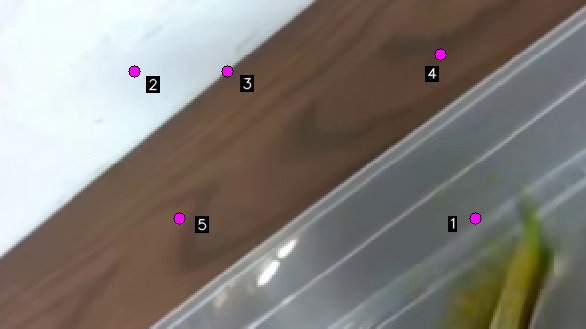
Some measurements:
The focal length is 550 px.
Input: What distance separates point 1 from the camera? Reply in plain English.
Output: Seen from the camera, point 1 lies at a depth of 9.4 inches.
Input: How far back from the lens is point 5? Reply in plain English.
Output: The depth of point 5 is 13.1 inches.
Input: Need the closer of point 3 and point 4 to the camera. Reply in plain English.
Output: Of point 4 and point 3, the one nearer the lens is point 4.
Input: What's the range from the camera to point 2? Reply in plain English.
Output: Relative to the camera, point 2 sits at a depth of 13.1 inches.
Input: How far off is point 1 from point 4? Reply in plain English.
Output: The vector from point 4 to point 1 has a length of 4.2 inches.
